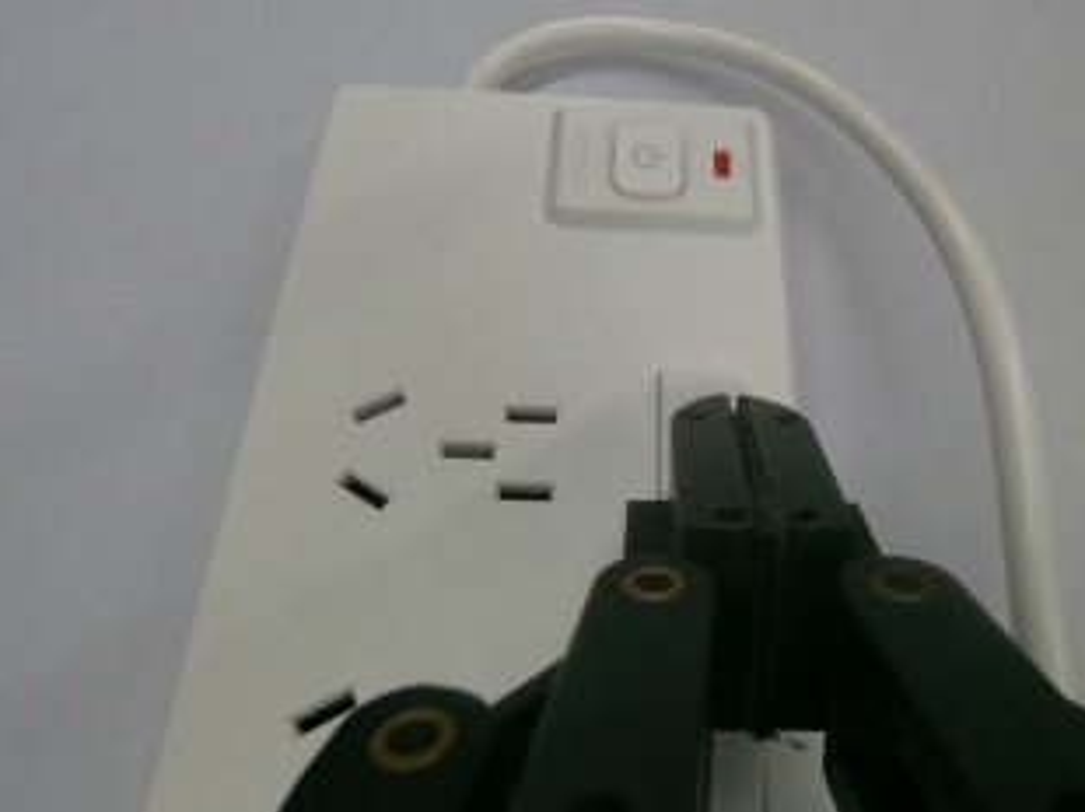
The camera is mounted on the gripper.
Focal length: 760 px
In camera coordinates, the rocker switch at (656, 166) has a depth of 139 mm.
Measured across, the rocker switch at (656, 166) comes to 13 mm.
